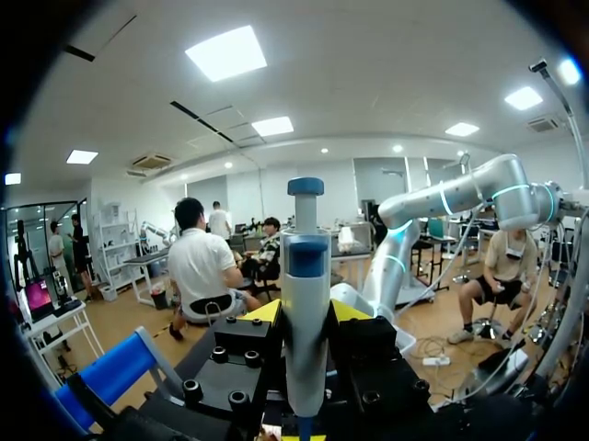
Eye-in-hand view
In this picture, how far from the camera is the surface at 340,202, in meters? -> 5.267 meters
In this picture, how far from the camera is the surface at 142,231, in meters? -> 2.048 meters
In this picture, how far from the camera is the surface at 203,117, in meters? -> 2.082 meters
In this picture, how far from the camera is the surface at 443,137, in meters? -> 3.282 meters
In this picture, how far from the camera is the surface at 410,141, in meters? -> 3.585 meters
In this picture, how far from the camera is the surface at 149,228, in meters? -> 2.093 meters
